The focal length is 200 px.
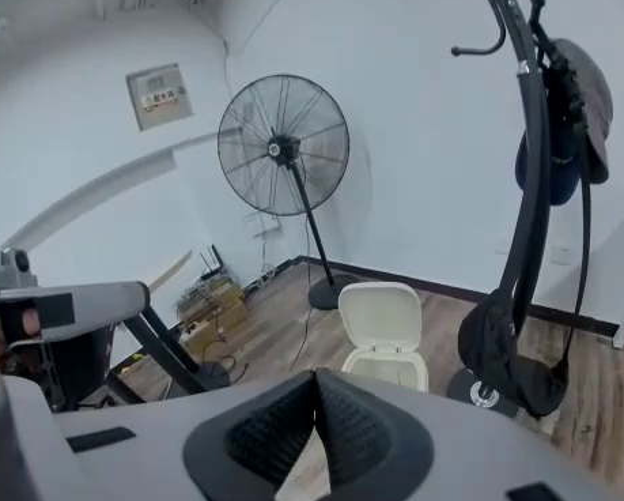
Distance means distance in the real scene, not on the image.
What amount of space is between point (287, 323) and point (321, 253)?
57.5 centimetres

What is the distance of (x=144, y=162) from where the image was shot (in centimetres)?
148.7

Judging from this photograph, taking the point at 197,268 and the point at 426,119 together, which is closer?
the point at 426,119

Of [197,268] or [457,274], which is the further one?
[197,268]

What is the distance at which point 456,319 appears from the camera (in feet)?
3.24

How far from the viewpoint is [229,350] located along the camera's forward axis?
1366 mm

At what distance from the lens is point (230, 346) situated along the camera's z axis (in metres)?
1.41

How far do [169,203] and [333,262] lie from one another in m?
1.63

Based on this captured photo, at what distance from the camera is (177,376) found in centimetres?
82.2

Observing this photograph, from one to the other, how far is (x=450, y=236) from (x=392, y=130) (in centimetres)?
66.5

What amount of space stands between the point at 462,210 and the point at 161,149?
222.6 centimetres

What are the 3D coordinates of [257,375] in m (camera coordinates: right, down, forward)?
(-0.328, 0.743, 1.093)

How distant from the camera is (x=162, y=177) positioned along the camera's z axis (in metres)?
1.60

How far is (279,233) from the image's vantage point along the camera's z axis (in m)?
2.29

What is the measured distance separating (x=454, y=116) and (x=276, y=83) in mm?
942

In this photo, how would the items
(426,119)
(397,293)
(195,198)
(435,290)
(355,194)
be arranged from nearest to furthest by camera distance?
(397,293)
(426,119)
(435,290)
(355,194)
(195,198)

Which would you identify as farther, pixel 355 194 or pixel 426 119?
pixel 355 194

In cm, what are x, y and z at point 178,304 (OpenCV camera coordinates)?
(-115.3, 45.1, 156.8)

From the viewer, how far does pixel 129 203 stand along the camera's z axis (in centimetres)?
145.6

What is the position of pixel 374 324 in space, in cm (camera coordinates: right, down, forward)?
(16.2, 19.1, 50.1)

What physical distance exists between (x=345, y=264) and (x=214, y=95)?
2.05 metres

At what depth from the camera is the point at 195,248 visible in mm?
1829

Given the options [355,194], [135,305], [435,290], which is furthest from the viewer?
[355,194]
